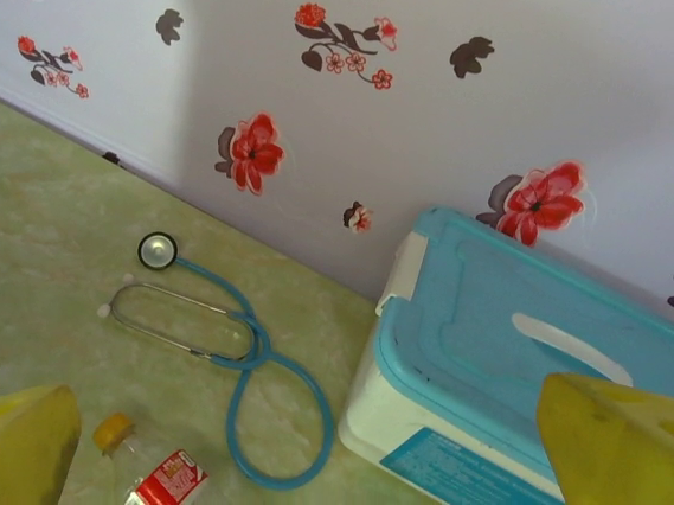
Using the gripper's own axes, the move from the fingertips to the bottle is 0.109 m to the left, 0.247 m down and 0.165 m forward.
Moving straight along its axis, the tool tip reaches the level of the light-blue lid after 0.220 m.
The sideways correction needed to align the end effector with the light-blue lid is 0.120 m to the right.
